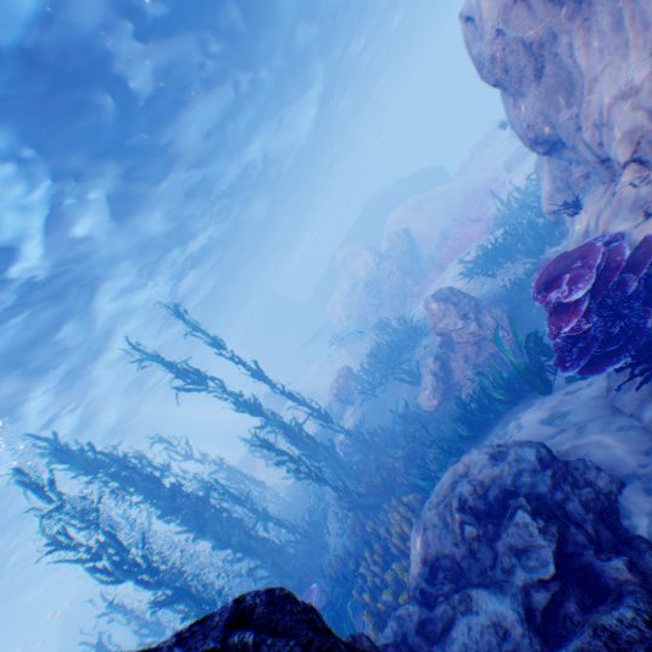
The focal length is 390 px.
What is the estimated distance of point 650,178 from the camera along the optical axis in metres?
4.70

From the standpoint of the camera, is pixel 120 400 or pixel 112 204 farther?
pixel 120 400

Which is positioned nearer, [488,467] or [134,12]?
[488,467]

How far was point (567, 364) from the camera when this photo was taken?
14.8 feet

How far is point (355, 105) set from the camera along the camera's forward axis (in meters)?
37.3

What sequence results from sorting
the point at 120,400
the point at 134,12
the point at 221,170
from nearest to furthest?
the point at 134,12 → the point at 221,170 → the point at 120,400

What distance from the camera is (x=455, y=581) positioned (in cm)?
425

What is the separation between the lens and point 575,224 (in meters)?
6.57

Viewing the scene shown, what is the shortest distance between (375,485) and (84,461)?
7.12 metres

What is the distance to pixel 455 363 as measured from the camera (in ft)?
36.7

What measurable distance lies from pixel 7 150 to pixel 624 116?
41.2 feet

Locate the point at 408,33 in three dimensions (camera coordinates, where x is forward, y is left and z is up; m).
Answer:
(38.73, -8.42, 29.38)

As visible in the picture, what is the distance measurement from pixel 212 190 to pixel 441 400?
16.8m

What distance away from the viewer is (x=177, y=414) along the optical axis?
182ft

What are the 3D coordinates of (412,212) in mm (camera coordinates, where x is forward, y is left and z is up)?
(26229, -5958, 7725)

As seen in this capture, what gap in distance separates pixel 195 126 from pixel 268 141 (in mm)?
8576

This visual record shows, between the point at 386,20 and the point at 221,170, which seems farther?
the point at 386,20

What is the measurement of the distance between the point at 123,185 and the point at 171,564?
1251cm

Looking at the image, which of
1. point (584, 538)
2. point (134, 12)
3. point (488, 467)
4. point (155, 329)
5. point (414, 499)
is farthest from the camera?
point (155, 329)

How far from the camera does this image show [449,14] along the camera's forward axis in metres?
52.7

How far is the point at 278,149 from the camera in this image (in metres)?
26.1

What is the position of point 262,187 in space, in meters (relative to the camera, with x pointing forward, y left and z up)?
(27.99, 4.40, 9.86)

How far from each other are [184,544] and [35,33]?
48.3 ft
